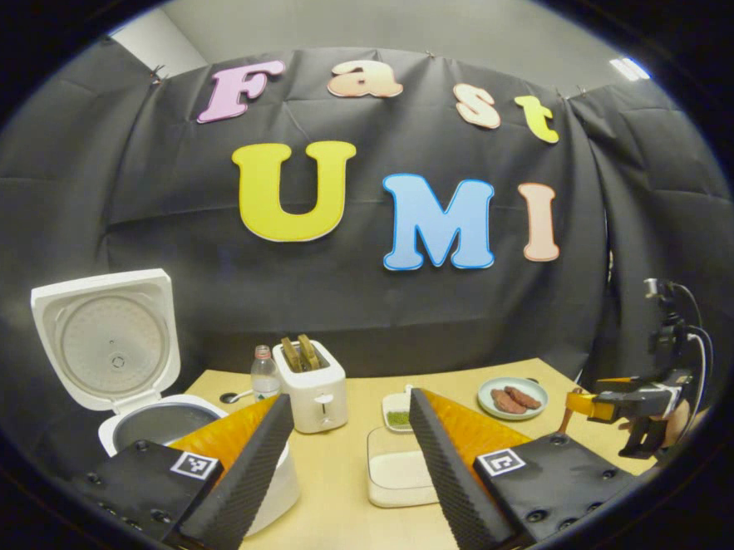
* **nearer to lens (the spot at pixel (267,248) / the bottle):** the bottle
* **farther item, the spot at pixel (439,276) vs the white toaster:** the spot at pixel (439,276)
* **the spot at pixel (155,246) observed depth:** 65 centimetres
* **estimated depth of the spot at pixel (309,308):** 76 centimetres
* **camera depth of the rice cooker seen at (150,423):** 29 centimetres
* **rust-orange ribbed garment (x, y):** not in view
